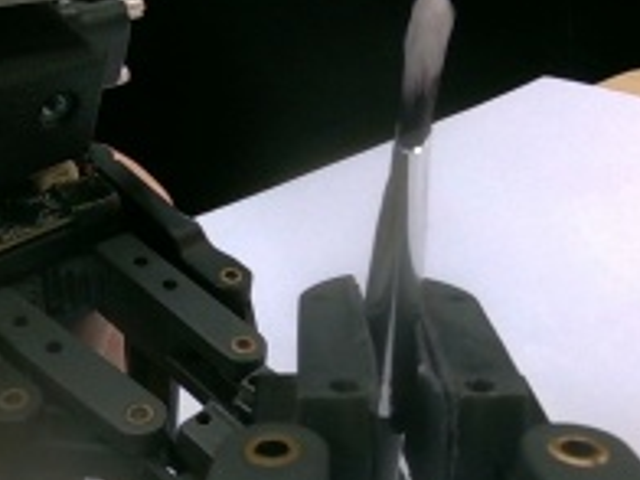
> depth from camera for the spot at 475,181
It's about 450 mm away.
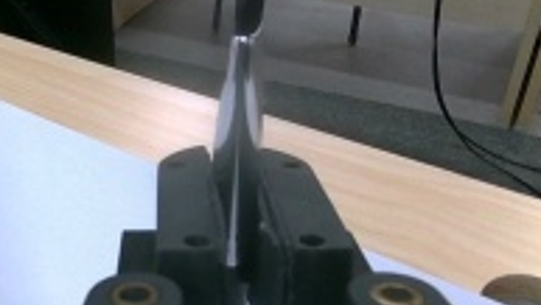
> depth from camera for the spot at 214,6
It's about 2038 mm away.
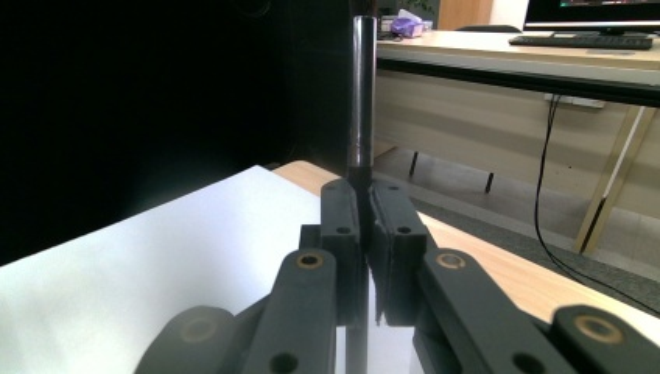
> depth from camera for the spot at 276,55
It's about 1232 mm away.
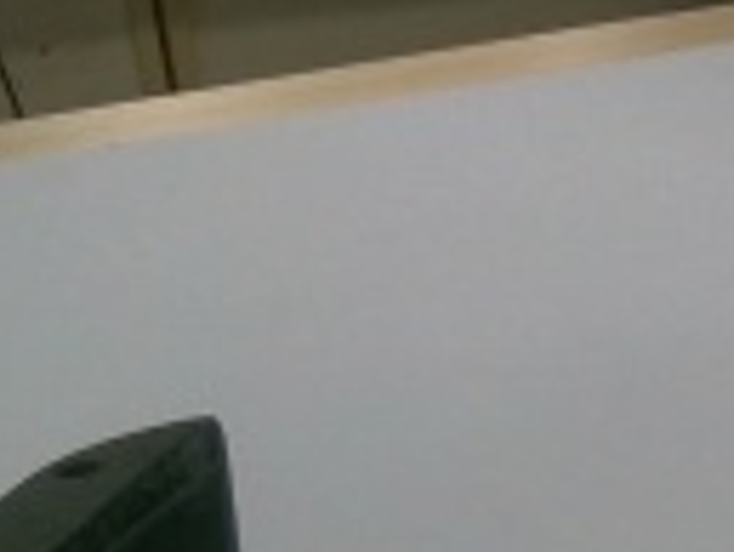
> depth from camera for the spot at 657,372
It's about 311 mm away.
